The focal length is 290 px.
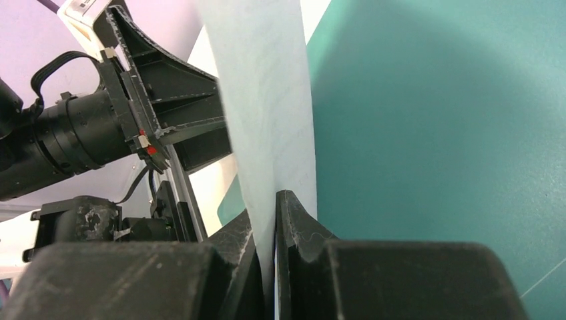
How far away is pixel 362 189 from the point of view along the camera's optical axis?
200 mm

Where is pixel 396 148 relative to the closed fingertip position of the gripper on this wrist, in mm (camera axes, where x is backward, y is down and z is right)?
(-38, -26, 78)

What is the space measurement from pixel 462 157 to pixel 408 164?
1.19 inches

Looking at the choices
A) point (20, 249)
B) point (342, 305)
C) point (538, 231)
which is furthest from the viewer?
point (20, 249)

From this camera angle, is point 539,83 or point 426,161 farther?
point 426,161

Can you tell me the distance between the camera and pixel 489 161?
14.7 cm

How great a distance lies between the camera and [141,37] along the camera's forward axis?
7.79 inches

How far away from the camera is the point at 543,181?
5.12 inches

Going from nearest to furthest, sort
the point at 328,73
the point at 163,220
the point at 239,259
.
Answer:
the point at 239,259, the point at 328,73, the point at 163,220

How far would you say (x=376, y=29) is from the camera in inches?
8.55

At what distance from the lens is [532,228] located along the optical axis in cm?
13.0

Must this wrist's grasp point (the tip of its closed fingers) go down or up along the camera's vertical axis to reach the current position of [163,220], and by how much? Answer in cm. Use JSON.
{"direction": "down", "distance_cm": 6.7}

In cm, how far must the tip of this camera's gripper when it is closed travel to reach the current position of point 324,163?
9.2

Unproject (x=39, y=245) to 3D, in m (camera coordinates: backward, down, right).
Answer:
(-0.307, 0.092, -0.259)

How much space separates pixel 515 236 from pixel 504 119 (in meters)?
0.058

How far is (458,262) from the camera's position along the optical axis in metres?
0.032

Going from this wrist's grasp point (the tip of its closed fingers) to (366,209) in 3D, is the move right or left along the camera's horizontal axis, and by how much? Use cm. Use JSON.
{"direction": "right", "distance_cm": 6.1}

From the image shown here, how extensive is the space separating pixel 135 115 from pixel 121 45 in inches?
1.87

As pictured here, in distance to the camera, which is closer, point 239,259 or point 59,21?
point 239,259

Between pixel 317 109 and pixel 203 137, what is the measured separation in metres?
0.123

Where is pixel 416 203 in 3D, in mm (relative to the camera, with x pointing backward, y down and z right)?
(-171, 26, 81)

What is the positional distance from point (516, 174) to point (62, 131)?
0.937 ft

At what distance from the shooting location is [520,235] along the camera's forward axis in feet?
0.435

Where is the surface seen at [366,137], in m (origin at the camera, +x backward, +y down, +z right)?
(-0.206, -0.016, 0.061)

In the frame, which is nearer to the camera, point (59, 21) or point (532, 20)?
point (532, 20)

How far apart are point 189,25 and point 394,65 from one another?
43.9 cm

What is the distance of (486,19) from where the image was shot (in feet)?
0.527
